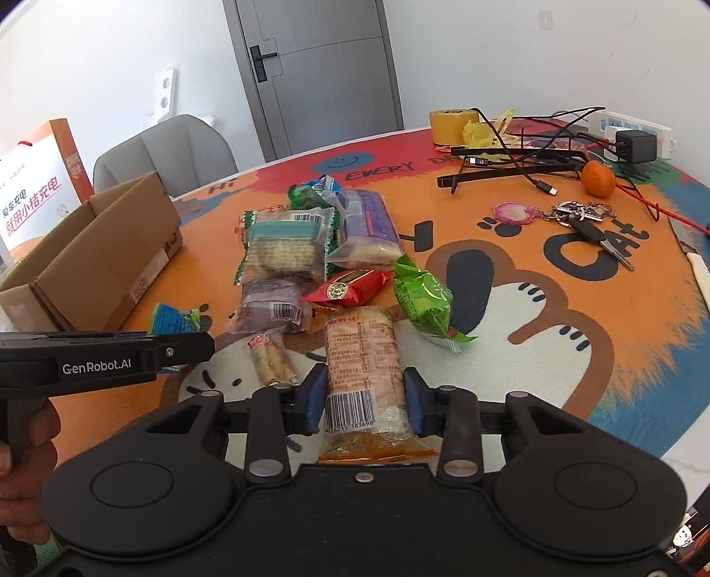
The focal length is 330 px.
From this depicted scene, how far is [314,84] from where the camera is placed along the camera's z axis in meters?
1.62

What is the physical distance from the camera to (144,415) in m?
0.18

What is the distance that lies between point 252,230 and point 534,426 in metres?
0.23

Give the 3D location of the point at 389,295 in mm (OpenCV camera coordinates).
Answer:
(17, 2, 226)

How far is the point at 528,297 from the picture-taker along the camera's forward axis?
7.94 inches

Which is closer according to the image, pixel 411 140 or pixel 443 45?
pixel 411 140

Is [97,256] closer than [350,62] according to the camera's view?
Yes

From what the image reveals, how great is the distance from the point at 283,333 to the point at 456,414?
155mm

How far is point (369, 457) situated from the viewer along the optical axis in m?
0.11

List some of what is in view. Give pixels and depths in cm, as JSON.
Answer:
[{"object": "long biscuit pack", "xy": [364, 368], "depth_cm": 13.4}, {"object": "heaped wrappers", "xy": [283, 252], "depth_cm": 22.6}]

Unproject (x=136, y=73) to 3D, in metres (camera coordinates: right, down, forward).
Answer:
(-1.319, -1.269, 1.247)

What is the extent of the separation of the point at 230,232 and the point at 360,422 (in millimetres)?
311

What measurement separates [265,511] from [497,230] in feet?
0.90

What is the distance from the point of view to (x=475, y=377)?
16.5 centimetres

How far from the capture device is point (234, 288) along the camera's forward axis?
26.7cm

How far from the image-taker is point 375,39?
59.60 inches

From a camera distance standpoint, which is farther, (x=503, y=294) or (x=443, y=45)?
(x=443, y=45)

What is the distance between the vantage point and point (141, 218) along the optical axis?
28.0 centimetres
